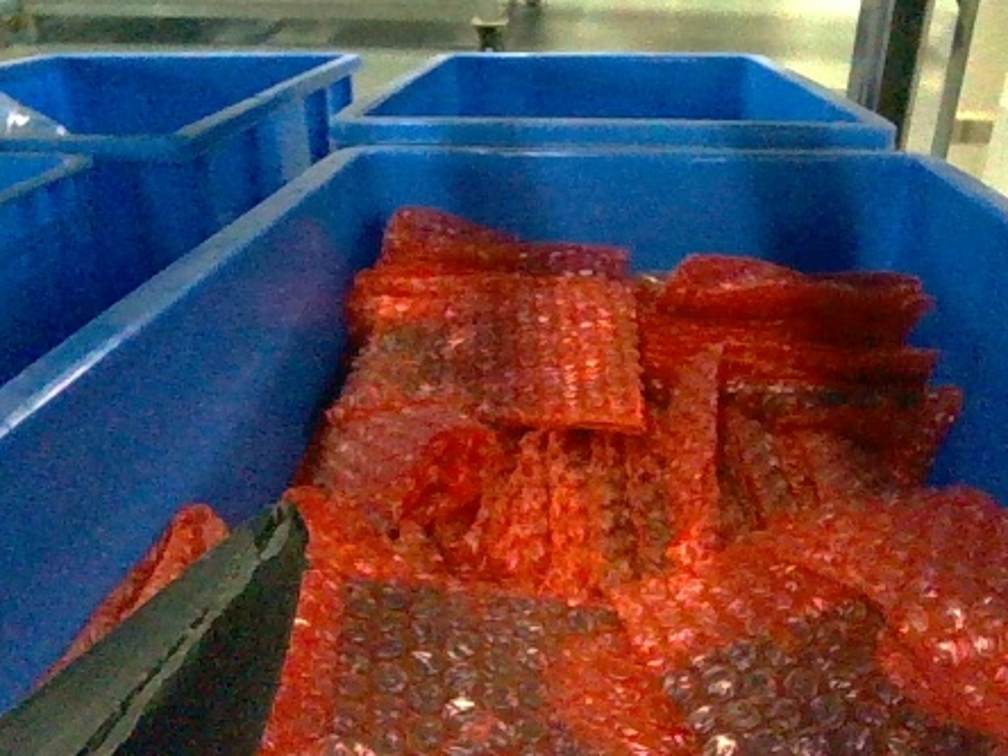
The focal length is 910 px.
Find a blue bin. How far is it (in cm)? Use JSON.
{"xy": [471, 101], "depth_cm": 95.8}
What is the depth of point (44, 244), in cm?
48.6
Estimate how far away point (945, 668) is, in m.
0.243
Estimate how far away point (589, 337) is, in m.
0.433
